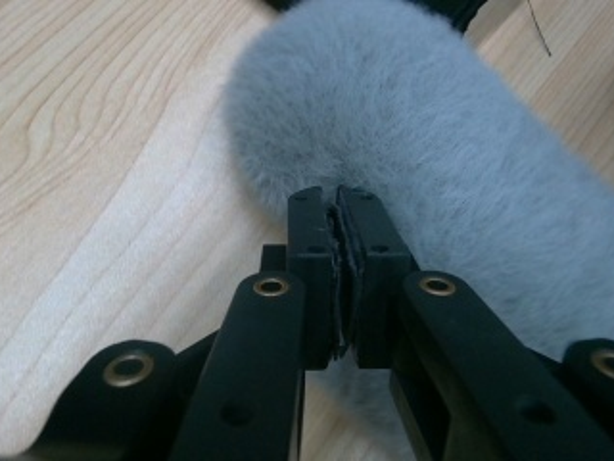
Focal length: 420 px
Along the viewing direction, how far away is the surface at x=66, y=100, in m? 0.139 metres or so.
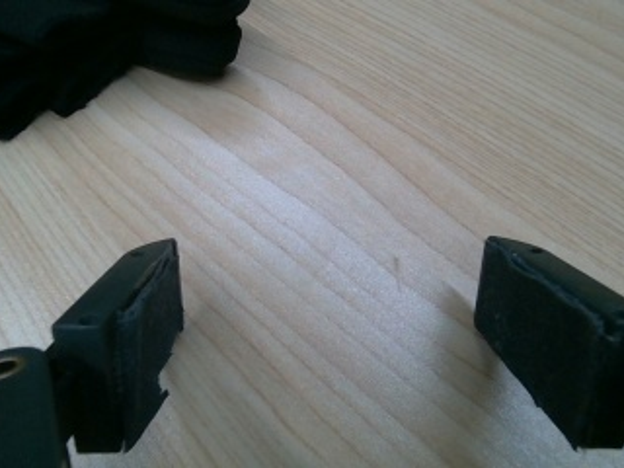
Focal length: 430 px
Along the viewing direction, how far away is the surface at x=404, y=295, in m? 0.109 metres or so.
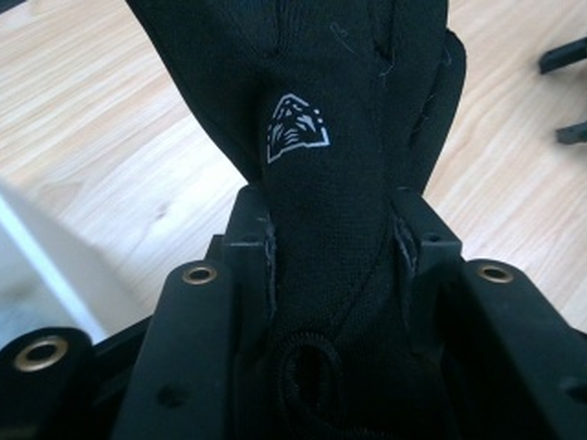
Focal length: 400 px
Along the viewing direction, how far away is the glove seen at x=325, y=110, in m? 0.097 metres or so.
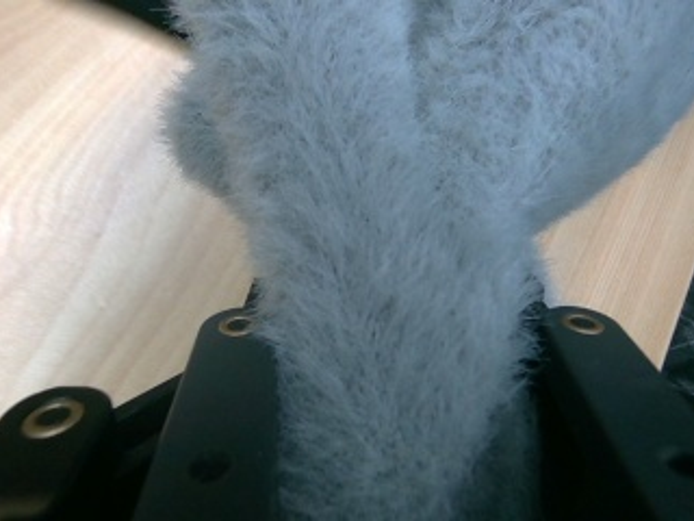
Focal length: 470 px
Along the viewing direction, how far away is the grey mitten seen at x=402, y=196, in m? 0.072 metres or so.
